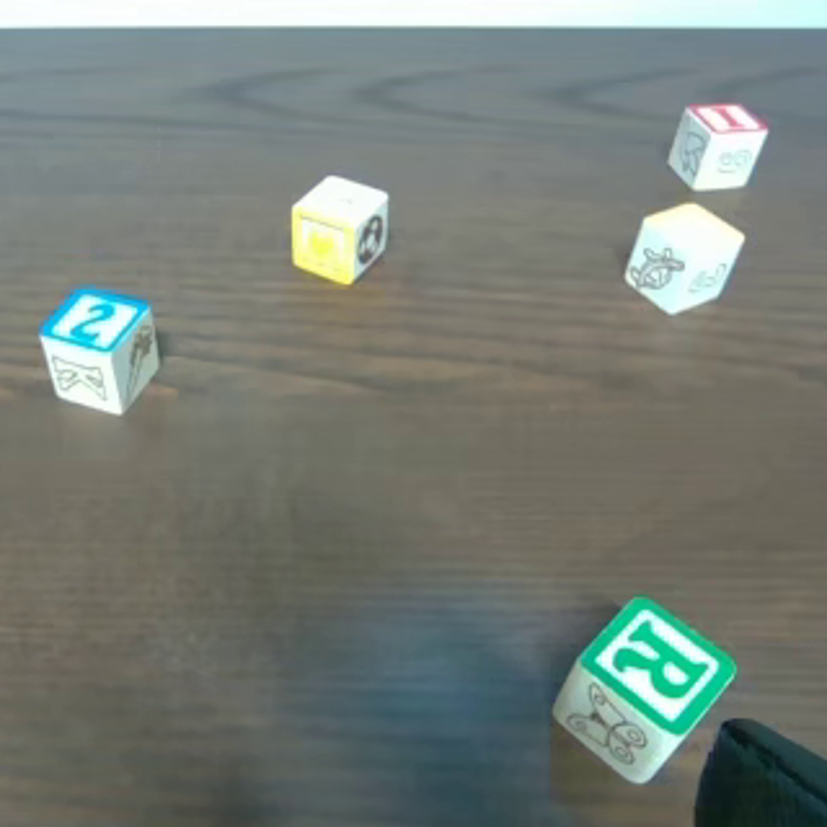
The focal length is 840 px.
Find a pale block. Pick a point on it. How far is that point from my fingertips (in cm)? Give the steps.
Where the fingertips would meet: pixel (301, 763), depth ≈ 9.5 cm
Pale block: pixel (99, 337), depth ≈ 28.6 cm
Forward = object depth - fingertip depth = 28.6 - 9.5 = 19.1 cm
Right of the fingertips ≈ -7.1 cm
Down from the fingertips ≈ -7.8 cm
Total distance = √(forward² + right² + down²) = √(19.1² + (-7.1)² + (-7.8)²) = 21.8 cm
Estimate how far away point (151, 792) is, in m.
0.216
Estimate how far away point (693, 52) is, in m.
0.525
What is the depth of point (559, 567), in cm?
26.3
